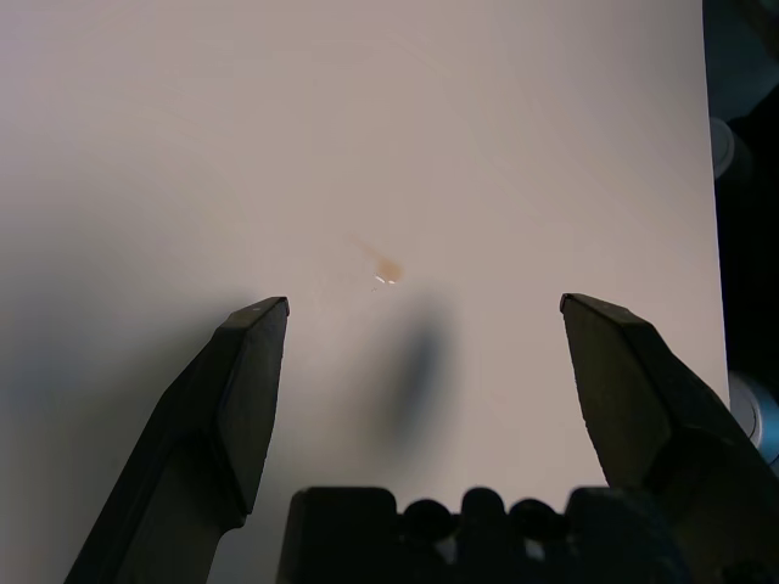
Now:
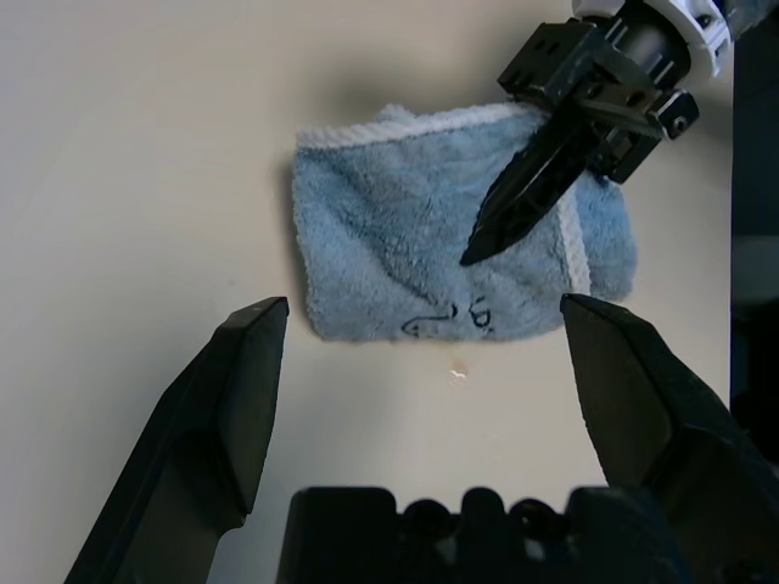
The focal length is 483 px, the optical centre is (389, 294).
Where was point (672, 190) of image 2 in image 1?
[630, 32]
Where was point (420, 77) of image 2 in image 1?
out of view
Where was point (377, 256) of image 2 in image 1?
moved
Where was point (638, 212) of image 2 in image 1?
[594, 58]
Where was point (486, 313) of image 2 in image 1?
moved
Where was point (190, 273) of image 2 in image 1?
out of view
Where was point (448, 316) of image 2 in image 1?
moved
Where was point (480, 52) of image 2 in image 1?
out of view
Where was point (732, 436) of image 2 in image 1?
on the gripper
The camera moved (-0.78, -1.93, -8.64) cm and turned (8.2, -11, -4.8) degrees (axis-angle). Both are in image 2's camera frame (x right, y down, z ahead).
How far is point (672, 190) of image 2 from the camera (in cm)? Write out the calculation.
Match in image 1: (630, 32)
Lens distortion: small
With the camera's turn undone = (630, 32) rotated by (-8.2, 11, 4.8) degrees = (759, 115)
Parallax in x = 759 - 672 = 87 px
Pixels from centre = 759 - 389 = 370 px
Depth = (focal length × move right - pixels from centre × move ahead) / parallax = (483 × (-0.78) - 370 × (-8.64)) / 87 = (-376.74 - (-3196.8)) / 87 = 2820.06 / 87 = 32.4 cm
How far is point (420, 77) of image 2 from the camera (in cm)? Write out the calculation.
Match in image 1: out of view, so can't triangulate
Estimated depth ≈ 31.3 cm
